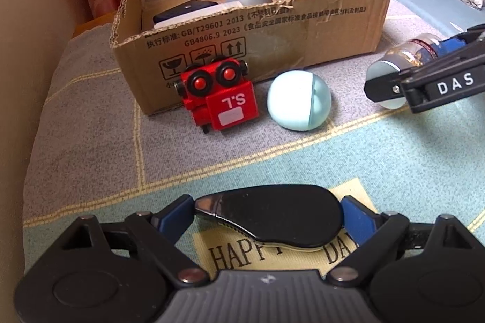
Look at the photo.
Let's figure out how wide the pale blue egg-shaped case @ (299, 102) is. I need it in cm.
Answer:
Around 5.2 centimeters across.
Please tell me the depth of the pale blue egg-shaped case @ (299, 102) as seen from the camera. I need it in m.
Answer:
0.194 meters or so.
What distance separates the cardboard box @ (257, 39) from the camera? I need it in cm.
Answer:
It's about 19.6 centimeters away.
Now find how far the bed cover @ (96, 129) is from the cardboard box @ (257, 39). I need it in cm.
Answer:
Just about 16.3 centimeters.
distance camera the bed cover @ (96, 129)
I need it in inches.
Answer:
7.9 inches, roughly.
